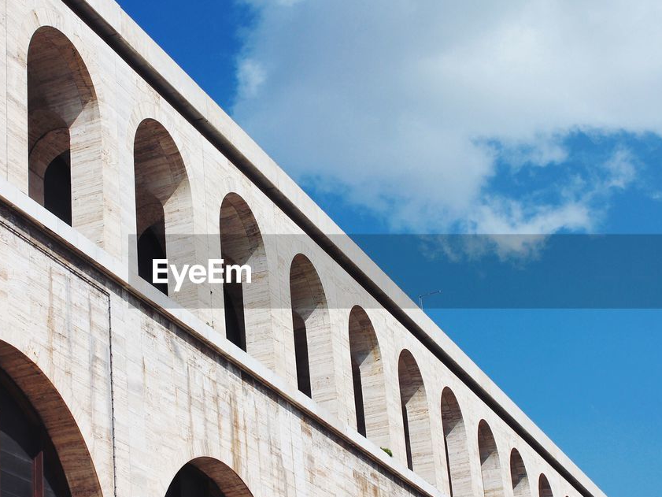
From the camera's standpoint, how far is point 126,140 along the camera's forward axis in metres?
20.5

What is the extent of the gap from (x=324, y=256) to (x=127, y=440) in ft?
33.7

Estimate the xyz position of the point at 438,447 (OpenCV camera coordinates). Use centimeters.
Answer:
(246, 457, 3117)

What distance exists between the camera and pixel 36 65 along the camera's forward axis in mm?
20068

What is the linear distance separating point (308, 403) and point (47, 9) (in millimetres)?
8401

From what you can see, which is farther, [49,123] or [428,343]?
[428,343]

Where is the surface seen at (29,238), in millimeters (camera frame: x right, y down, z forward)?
(-3817, -131, 17044)

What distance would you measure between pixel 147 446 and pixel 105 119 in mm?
4952

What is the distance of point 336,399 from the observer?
26135mm

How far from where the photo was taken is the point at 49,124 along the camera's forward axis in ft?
71.8

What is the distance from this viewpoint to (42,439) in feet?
56.5

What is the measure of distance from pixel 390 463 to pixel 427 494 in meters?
2.16

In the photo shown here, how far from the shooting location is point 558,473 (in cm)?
4169

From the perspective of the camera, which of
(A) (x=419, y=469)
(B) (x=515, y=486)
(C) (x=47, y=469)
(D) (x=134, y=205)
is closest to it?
(C) (x=47, y=469)

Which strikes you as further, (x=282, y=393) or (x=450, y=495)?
(x=450, y=495)

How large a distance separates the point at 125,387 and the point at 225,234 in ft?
22.6

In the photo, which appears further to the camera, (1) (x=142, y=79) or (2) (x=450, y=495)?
(2) (x=450, y=495)

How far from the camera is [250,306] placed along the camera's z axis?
24542 millimetres

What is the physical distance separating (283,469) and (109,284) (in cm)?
537

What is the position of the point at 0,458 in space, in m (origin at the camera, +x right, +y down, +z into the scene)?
(-4.06, 2.58, 16.46)

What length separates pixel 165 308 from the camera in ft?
64.7

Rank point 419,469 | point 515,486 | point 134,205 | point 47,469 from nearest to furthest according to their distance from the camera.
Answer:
point 47,469, point 134,205, point 419,469, point 515,486

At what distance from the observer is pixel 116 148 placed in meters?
20.1
